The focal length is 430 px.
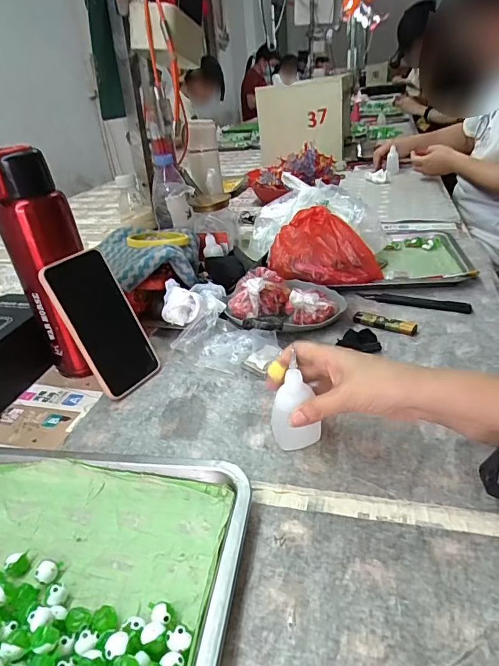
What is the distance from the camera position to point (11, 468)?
1.318 ft

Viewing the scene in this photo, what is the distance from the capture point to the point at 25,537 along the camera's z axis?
1.128 ft

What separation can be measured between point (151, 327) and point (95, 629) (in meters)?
0.387

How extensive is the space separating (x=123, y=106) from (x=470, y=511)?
81.2cm

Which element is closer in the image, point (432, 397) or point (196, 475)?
point (432, 397)

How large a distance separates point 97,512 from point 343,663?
21.5 centimetres

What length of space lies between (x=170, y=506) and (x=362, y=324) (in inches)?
13.17

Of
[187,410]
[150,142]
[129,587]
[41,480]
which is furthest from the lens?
[150,142]

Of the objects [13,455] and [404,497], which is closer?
[404,497]

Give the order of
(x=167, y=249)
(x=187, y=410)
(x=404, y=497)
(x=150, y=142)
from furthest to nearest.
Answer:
(x=150, y=142) > (x=167, y=249) > (x=187, y=410) > (x=404, y=497)

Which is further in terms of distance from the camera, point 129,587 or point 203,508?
point 203,508

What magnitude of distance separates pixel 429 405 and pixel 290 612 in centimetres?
17.6

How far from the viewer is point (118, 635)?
0.256 meters

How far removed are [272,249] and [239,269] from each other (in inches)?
2.35

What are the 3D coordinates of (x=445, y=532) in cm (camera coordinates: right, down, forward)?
(14.3, 14.5, 31.1)

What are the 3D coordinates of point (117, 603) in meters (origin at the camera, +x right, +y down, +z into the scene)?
(-0.090, 0.186, 0.293)

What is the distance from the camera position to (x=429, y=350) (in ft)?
1.628

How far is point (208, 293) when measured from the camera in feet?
1.933

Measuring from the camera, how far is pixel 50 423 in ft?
1.526

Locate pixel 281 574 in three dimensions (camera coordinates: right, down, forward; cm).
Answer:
(2.2, 16.8, 29.7)

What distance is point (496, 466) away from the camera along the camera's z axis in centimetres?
30.5

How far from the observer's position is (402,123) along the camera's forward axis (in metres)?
1.969

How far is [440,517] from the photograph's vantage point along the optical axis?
0.321 meters
